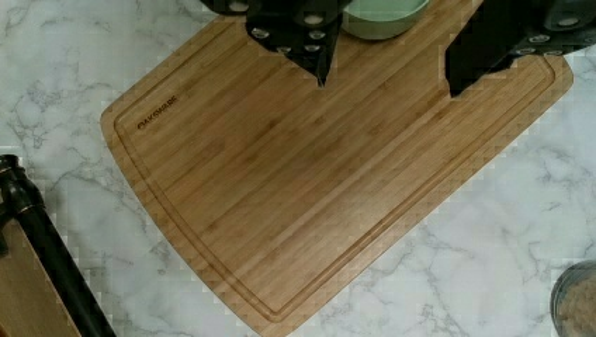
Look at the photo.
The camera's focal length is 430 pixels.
**Which object, the point at <21, 294> or the point at <575, 98>, has more distance to the camera?**
the point at <575, 98>

**Straight-line distance, the point at <347, 197> to the point at <575, 235>?**
around 0.223 meters

**depth of the point at <575, 235>**
around 0.421 meters

**The point at <489, 226> is how far from the camera?**
around 0.425 meters

**Give me the range from the camera to the point at <347, 197>.**
around 0.422 meters

**depth of the point at <444, 308>**
around 0.416 meters

**Checking: how far is the point at <21, 294> from the point at <415, 93>?**
around 0.404 meters

